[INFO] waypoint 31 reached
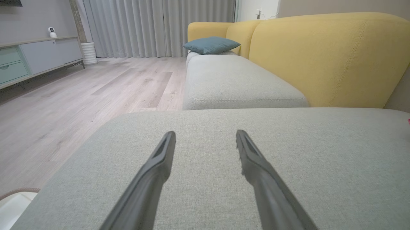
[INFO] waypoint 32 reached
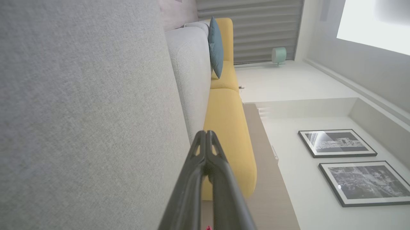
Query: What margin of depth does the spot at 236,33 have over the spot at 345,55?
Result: approximately 1.00 m
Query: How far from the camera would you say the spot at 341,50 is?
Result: approximately 2.43 m
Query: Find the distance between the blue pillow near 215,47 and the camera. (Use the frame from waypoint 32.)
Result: approximately 1.59 m
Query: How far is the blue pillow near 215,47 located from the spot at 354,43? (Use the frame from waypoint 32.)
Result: approximately 2.20 m
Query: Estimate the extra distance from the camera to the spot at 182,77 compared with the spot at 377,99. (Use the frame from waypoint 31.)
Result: approximately 1.48 m
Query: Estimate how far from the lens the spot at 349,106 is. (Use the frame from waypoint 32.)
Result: approximately 1.98 m
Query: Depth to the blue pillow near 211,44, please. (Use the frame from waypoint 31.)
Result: approximately 1.63 m
